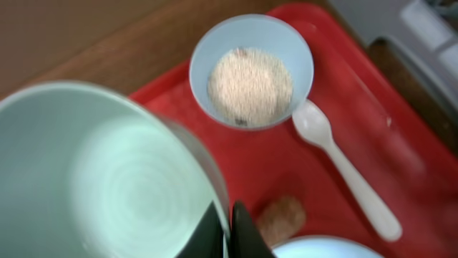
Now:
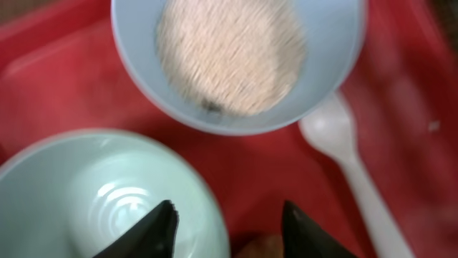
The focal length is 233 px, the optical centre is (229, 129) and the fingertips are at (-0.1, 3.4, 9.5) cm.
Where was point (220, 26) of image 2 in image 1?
[241, 79]
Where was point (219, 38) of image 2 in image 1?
[241, 84]
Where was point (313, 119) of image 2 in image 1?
[301, 121]
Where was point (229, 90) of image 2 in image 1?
[249, 112]
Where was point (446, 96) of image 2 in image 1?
[392, 101]
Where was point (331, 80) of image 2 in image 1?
[303, 92]
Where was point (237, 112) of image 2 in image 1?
[256, 123]
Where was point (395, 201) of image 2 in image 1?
[368, 173]
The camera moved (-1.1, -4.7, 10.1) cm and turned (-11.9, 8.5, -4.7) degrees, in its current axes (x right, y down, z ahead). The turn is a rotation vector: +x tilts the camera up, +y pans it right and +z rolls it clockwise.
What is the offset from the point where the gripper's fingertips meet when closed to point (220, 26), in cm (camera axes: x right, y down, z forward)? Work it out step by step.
In image 1: (241, 79)
Lens distortion: small
With the camera's turn undone = (241, 79) rotated by (11.9, -8.5, 4.7) degrees = (212, 25)
Disparity in x = 212 - 220 = -8 px, too small to triangulate
Depth ≈ 13.4 cm
Right of the camera = (x - centre x) × depth / focal length = (220 - 229) × 13.4 / 233 = -0.5 cm
Down from the camera = (y - centre y) × depth / focal length = (26 - 129) × 13.4 / 233 = -5.9 cm
Offset = (right, down, depth) - fingertips = (-0.5, -5.9, 13.4) - (-0.1, 3.4, 9.5) = (-0.4, -9.3, 3.9) cm
Between the fingers? no
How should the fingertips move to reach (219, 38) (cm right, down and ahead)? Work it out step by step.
In image 1: (241, 84)
Lens distortion: small
With the camera's turn undone = (241, 84) rotated by (11.9, -8.5, 4.7) degrees = (212, 30)
Disparity in y = 30 - 38 = -8 px, too small to triangulate
Depth ≈ 13.4 cm
Right of the camera = (x - centre x) × depth / focal length = (219 - 229) × 13.4 / 233 = -0.6 cm
Down from the camera = (y - centre y) × depth / focal length = (38 - 129) × 13.4 / 233 = -5.2 cm
Offset = (right, down, depth) - fingertips = (-0.6, -5.2, 13.4) - (-0.1, 3.4, 9.5) = (-0.5, -8.6, 3.9) cm
Between the fingers? no
